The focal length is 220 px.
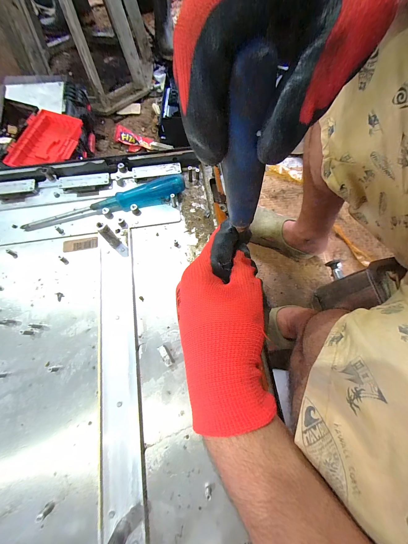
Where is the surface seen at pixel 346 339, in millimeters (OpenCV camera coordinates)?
(120, 57, 182)

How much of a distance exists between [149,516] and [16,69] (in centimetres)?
128.5

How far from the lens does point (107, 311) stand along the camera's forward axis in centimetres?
28.9

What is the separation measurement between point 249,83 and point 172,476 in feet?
1.111

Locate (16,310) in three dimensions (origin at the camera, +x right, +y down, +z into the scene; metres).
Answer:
(-0.252, 0.052, 0.290)

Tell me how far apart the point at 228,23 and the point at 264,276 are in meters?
0.587

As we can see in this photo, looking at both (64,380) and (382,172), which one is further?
(382,172)

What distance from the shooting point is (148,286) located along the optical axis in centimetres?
30.2

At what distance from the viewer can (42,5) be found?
38.19 inches

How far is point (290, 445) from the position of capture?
0.424ft

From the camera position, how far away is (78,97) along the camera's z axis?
0.710m

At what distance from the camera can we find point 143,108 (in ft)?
2.897

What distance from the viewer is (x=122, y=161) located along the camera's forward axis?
1.156 ft

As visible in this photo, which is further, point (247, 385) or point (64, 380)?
point (64, 380)

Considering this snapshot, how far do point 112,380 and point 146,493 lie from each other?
0.118m

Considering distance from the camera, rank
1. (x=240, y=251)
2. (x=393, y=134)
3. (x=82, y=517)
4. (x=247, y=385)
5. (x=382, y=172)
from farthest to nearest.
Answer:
(x=382, y=172) > (x=393, y=134) > (x=82, y=517) > (x=240, y=251) > (x=247, y=385)

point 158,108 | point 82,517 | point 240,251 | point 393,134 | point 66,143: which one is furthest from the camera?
point 158,108

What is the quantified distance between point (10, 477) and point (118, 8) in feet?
3.690

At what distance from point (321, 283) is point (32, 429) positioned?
669mm

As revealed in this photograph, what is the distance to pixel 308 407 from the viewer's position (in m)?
0.128

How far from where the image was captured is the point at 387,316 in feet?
0.638

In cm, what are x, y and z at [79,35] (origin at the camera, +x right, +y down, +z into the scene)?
(-37.5, -71.3, 65.1)

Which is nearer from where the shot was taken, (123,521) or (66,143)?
(123,521)
